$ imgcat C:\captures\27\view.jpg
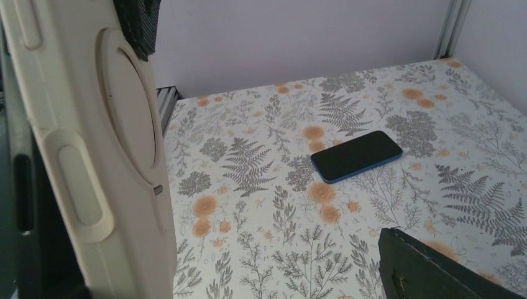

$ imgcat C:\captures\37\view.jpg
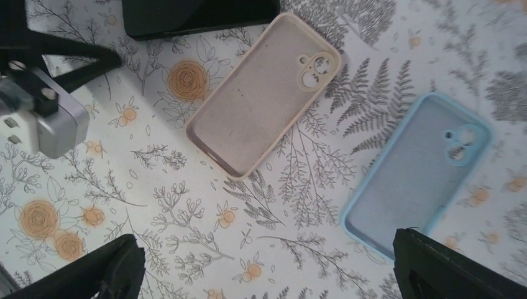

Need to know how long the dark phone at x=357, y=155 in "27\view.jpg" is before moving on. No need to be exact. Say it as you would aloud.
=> one hundred forty-eight millimetres
